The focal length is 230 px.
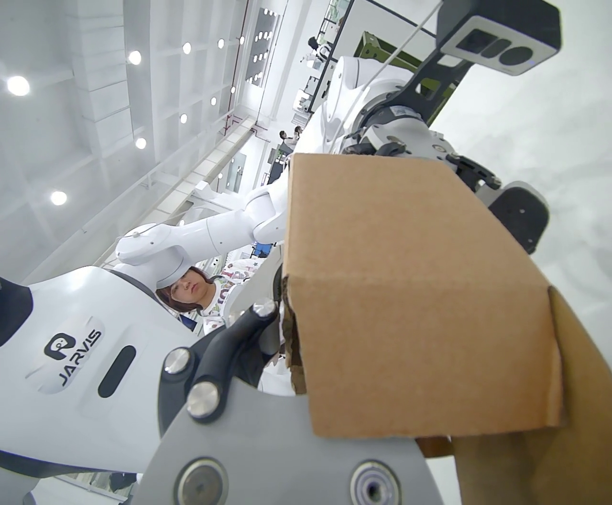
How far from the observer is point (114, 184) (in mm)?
3937

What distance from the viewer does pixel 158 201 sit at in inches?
194.33

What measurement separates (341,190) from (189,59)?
18.386ft

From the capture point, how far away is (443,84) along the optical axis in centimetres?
17.8

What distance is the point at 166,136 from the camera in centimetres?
451.8

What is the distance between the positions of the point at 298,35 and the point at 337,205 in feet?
19.899

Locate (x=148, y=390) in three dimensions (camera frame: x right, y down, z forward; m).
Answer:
(-0.226, 0.227, 0.313)

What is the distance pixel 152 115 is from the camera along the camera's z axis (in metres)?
3.948

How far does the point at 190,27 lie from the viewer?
12.206ft

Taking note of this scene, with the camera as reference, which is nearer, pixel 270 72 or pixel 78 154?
pixel 78 154

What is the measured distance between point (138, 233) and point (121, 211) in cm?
478.5

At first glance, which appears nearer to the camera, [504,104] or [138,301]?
[504,104]

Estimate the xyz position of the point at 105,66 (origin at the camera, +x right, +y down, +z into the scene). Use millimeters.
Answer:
(-2829, -2446, 2980)

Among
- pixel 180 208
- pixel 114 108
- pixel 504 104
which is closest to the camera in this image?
pixel 504 104

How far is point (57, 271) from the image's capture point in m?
3.421

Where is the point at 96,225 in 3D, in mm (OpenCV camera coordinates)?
(-3606, -206, 3791)

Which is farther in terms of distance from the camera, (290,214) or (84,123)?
(84,123)

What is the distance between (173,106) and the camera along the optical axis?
4.314 meters

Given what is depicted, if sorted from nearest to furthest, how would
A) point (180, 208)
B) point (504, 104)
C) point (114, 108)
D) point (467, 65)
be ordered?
point (467, 65) → point (504, 104) → point (114, 108) → point (180, 208)

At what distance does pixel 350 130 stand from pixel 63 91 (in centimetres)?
445.7

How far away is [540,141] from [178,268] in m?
0.648

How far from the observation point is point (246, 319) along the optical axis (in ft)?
0.252

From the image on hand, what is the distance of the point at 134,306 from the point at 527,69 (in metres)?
0.516
